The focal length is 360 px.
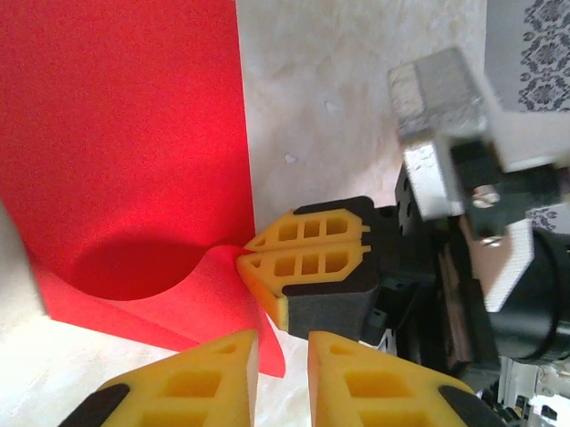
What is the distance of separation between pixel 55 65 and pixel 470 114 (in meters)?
0.119

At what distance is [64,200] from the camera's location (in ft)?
0.374

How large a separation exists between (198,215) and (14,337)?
7.6 cm

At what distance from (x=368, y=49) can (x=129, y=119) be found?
7.67 inches

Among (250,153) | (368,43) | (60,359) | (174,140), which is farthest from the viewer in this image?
(368,43)

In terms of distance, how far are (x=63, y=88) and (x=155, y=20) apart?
0.043 m

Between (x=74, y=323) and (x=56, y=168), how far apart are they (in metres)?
0.053

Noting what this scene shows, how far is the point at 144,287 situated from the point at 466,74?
0.127 metres

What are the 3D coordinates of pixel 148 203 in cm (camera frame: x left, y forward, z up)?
(5.3, 13.7, 0.4)

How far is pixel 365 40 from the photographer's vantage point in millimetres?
255

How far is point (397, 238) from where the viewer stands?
0.148 meters

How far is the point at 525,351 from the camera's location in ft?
0.482

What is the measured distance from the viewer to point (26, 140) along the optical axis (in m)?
0.104

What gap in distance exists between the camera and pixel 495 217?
0.103m

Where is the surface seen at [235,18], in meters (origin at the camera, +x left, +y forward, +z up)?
(0.022, 0.160, 0.087)

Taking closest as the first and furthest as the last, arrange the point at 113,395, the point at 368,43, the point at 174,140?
the point at 113,395 → the point at 174,140 → the point at 368,43

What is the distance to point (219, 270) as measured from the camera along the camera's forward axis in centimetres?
16.1

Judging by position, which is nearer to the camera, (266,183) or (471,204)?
(471,204)

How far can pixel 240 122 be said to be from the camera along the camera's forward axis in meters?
0.169

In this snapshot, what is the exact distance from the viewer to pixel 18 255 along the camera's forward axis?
0.106 m

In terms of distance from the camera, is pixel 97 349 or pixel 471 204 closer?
pixel 471 204

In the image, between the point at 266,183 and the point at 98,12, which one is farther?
the point at 266,183

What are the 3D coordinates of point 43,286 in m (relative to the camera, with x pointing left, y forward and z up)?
(0.077, 0.112, -0.023)
